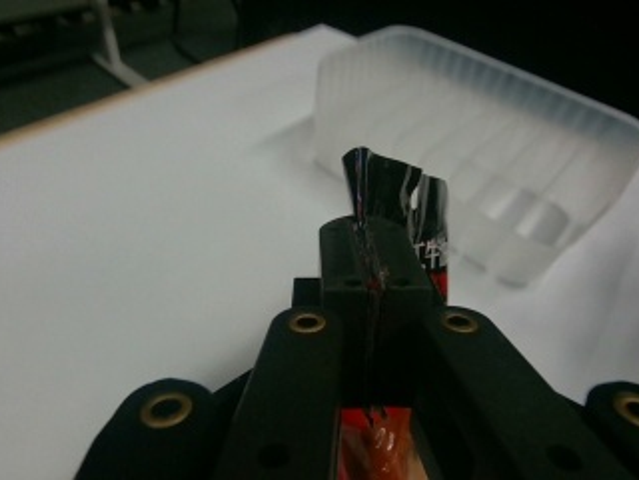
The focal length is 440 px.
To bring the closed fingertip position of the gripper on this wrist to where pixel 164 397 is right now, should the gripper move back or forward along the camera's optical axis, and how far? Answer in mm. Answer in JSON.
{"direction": "back", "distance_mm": 56}

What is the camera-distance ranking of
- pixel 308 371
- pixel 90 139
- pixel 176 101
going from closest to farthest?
pixel 308 371 → pixel 90 139 → pixel 176 101

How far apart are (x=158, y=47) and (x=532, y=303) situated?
6.442 feet

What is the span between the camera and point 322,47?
0.571m

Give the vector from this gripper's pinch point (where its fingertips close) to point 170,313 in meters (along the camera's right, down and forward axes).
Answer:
(-0.104, 0.039, 0.162)

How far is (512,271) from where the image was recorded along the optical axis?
0.310 metres

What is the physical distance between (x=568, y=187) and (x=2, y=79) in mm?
1918

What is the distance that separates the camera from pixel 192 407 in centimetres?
5.6

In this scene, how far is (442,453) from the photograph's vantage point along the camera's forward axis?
6.9 cm

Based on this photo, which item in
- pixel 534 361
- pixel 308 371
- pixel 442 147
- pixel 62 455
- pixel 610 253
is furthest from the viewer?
pixel 610 253

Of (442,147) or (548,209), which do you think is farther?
(548,209)

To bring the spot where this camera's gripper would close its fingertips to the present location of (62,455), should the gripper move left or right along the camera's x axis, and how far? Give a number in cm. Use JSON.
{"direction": "left", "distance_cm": 13.7}

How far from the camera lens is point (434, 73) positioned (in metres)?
0.403

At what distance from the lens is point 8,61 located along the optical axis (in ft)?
5.484

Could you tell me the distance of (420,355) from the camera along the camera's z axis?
7.3 centimetres

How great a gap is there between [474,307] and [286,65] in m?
0.372

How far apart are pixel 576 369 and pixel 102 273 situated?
12.49 inches

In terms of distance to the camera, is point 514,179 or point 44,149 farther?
point 44,149

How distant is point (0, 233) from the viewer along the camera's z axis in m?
0.302

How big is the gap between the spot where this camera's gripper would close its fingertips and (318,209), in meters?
0.245

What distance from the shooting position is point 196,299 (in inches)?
11.19

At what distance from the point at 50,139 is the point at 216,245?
0.653ft

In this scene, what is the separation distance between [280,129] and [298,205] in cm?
11.1

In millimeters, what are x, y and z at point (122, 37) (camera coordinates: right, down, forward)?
(-863, -889, 1886)

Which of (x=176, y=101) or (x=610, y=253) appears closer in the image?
(x=610, y=253)

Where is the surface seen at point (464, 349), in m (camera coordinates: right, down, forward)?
(0.021, 0.016, 0.064)

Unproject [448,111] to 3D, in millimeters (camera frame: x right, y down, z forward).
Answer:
(113, -113, 381)
